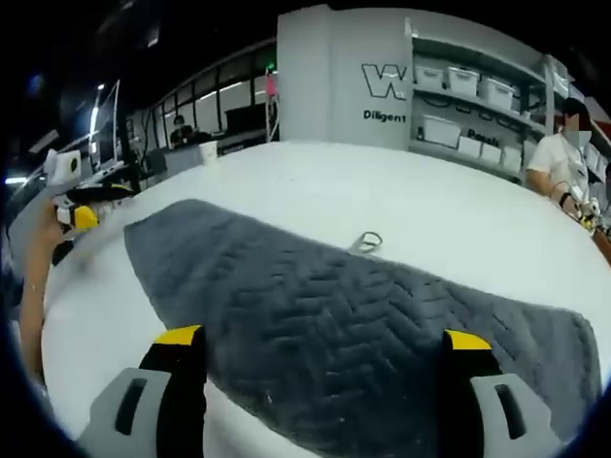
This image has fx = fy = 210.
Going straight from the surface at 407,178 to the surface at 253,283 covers 44.4 centimetres.
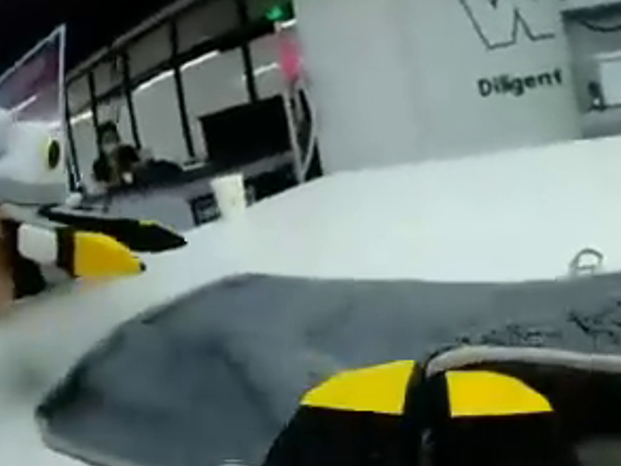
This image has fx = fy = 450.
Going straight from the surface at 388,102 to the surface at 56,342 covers 259.5 centimetres.
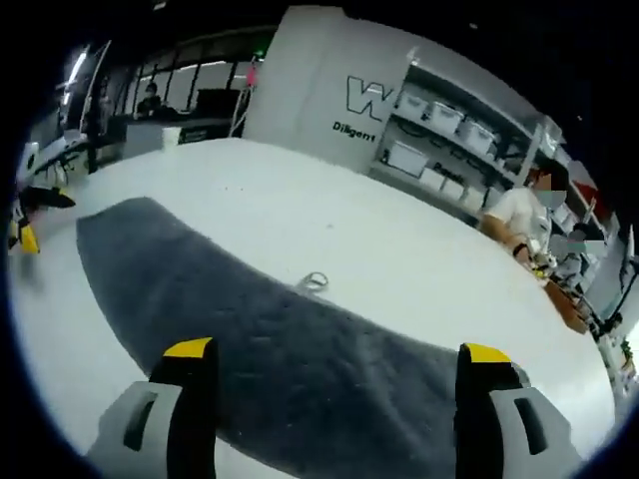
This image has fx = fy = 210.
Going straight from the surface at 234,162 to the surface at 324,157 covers 210.5 centimetres.
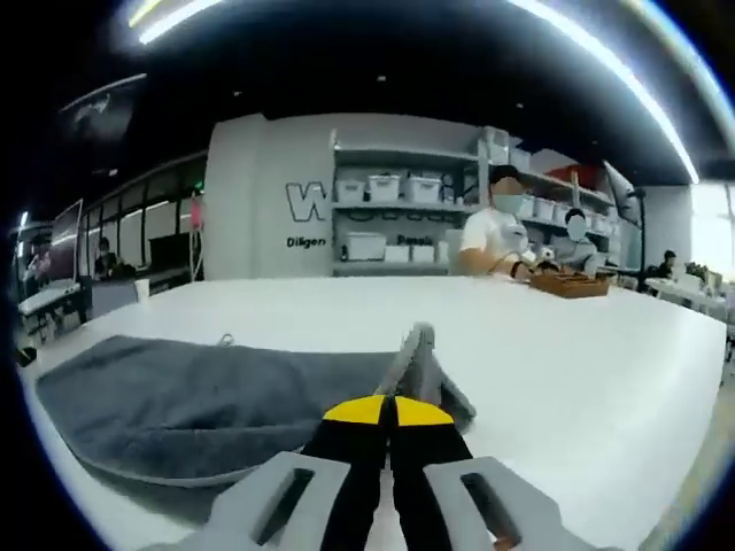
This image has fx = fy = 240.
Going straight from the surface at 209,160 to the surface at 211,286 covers 239.6 centimetres.
